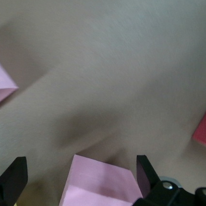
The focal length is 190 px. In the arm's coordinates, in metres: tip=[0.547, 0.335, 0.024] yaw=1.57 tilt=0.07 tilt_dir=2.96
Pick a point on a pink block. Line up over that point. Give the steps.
Pink block: at (100, 182)
Spot straight below the gripper: (83, 147)
Error right in the image ≈ 0.016 m
Error up in the image ≈ -0.015 m
Image right, in the arm's axes = (cos(yaw), sin(yaw)) = (cos(1.57), sin(1.57)) = (0.001, 1.000)
Image up, in the arm's axes = (-sin(yaw), cos(yaw)) = (-1.000, 0.001)
Move = error right * image right + error up * image up = 0.016 * (0.001, 1.000) + (-0.015) * (-1.000, 0.001) = (0.015, 0.016) m
New position = tip + move = (0.547, 0.335) + (0.015, 0.016) = (0.562, 0.351) m
Distance to move = sqrt(0.015^2 + 0.016^2) = 0.022 m
Lined up before the move (within 0.02 m)? 0.022 >= 0.02, so no
